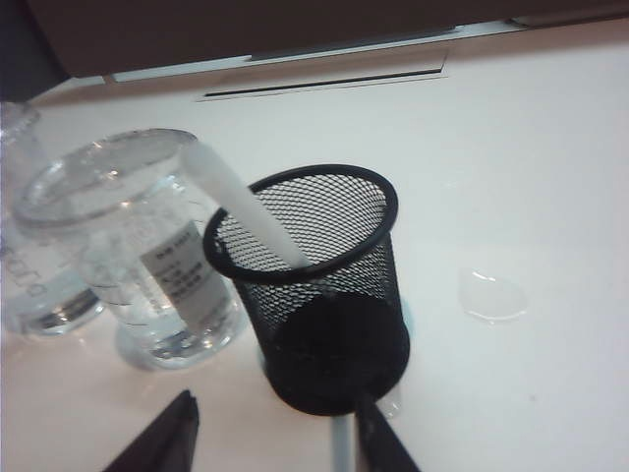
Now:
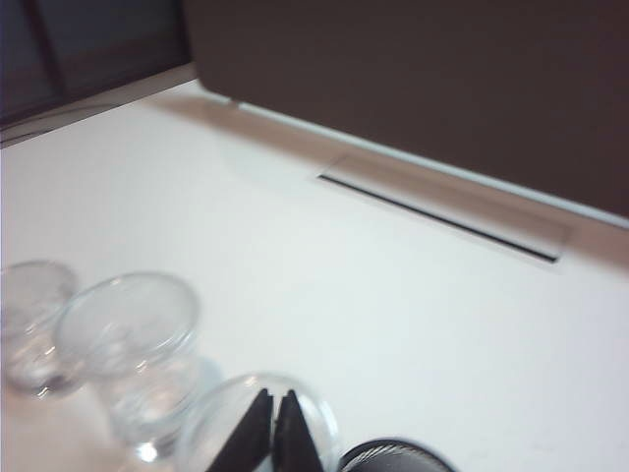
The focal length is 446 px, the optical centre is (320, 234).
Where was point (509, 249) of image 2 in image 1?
[395, 79]
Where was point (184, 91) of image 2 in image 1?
[60, 89]
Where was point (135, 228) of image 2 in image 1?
hidden
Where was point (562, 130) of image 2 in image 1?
out of view
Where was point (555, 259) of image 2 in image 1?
[441, 70]
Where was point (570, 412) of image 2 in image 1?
[476, 150]
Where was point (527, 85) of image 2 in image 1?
out of view
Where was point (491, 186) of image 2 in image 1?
[370, 49]
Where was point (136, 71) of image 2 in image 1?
hidden
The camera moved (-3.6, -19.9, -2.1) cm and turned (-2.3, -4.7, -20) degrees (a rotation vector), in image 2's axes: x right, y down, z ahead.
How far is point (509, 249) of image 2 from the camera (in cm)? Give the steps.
Same point in image 1: (395, 79)
Lens distortion: small
With the camera's turn undone = (395, 79) rotated by (2.3, 4.7, 20) degrees = (488, 98)
Disparity in y = 98 − 249 = -151 px
Pixels from centre = 98 − 234 = -136 px
Depth = (focal length × move down − pixels from centre × move ahead) / disparity = (446 × (-19.9) − (-136) × (-2.1)) / (-151) = (-8875.4 − 285.6) / (-151) = -9161 / (-151) = 60.7 cm
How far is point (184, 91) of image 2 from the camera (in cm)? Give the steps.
Same point in image 1: (60, 89)
Lens distortion: small
With the camera's turn undone = (60, 89) rotated by (2.3, 4.7, 20) degrees = (168, 2)
Disparity in y = 2 − 91 = -89 px
Pixels from centre = 2 − 234 = -232 px
Depth = (focal length × move down − pixels from centre × move ahead) / disparity = (446 × (-19.9) − (-232) × (-2.1)) / (-89) = (-8875.4 − 487.2) / (-89) = -9362.6 / (-89) = 105.2 cm
